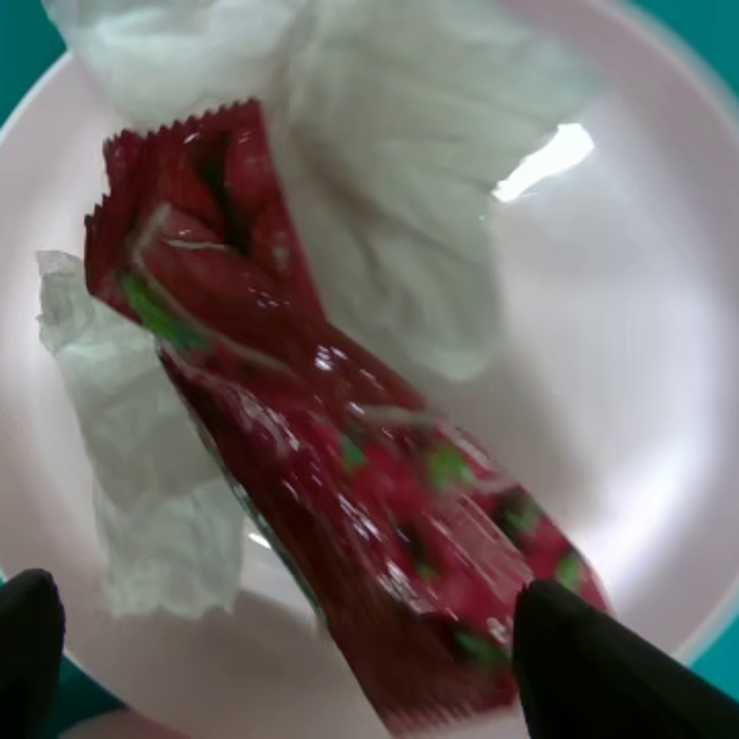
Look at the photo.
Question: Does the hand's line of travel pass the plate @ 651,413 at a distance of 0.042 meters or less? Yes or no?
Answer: no

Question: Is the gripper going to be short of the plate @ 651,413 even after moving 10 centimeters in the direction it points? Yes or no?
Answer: no

